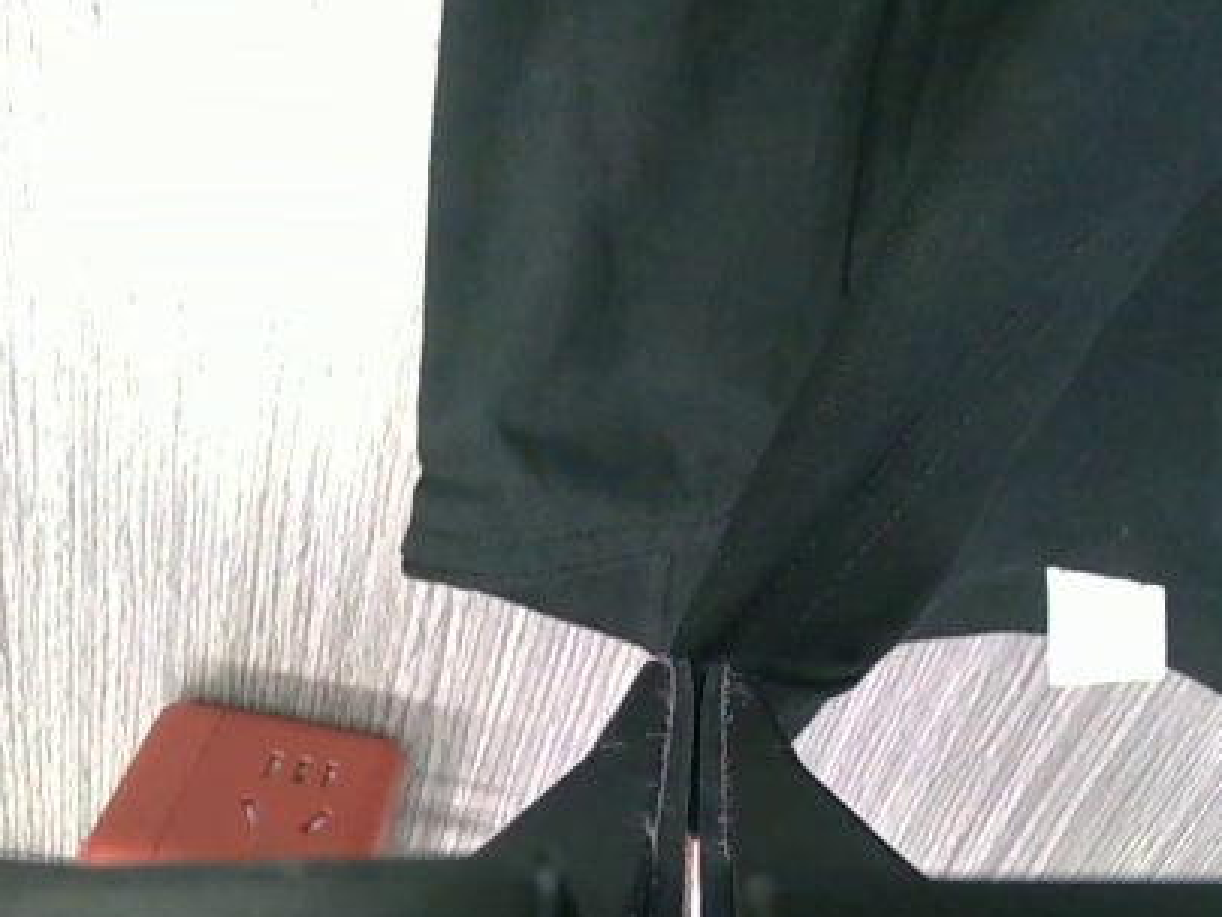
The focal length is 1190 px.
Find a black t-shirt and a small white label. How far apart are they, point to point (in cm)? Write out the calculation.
Black t-shirt: at (948, 212), depth ≈ 18.8 cm
Small white label: at (1102, 619), depth ≈ 25.9 cm
Gap across the image ≈ 8.4 cm
Depth gap = 25.9 − 18.8 = 7.1 cm
Straight-line distance = √(gap across the image² + depth gap²) = √(8.4² + 7.1²) = 11.0 cm
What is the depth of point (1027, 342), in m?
0.204
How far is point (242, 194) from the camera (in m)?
0.221
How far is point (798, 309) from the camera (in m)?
0.228
